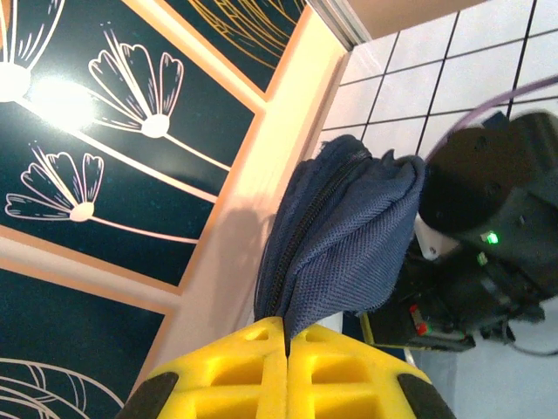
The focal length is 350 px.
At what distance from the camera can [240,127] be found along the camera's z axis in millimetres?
565

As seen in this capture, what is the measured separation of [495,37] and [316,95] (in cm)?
30.4

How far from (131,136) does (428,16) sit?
54.1 centimetres

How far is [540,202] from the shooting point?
0.15m

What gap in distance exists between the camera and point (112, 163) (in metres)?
0.44

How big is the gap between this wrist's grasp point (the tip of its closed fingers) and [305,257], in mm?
23

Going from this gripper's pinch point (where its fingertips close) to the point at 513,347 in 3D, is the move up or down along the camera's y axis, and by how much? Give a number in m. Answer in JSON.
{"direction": "down", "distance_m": 0.086}

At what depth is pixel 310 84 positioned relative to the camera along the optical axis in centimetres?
66.0

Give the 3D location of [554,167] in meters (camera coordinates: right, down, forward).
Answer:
(0.110, -0.018, 0.135)

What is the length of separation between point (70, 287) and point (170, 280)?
0.13 metres

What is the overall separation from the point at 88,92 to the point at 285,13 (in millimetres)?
375

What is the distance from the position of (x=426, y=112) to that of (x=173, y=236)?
0.40 meters

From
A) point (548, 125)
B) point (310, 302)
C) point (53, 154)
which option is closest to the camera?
point (310, 302)

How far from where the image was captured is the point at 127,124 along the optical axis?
45.2 centimetres

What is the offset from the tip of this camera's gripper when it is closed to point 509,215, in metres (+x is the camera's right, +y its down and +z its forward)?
(0.100, -0.033, 0.056)

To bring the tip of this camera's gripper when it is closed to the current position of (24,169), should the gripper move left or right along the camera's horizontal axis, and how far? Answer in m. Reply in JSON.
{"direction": "left", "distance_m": 0.285}

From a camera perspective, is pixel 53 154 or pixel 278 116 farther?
pixel 278 116

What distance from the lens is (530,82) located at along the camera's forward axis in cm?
40.1

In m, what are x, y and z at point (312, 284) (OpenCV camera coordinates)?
(0.009, 0.019, 0.090)

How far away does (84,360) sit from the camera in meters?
0.43

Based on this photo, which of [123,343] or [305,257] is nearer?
[305,257]

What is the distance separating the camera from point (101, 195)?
437mm

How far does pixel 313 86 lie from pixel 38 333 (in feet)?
1.91

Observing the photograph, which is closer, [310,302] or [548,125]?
[310,302]

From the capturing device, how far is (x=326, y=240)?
97 millimetres

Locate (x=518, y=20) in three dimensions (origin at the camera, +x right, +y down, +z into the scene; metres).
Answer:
(0.316, -0.250, 0.449)

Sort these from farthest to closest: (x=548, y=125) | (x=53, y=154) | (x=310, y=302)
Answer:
(x=53, y=154), (x=548, y=125), (x=310, y=302)
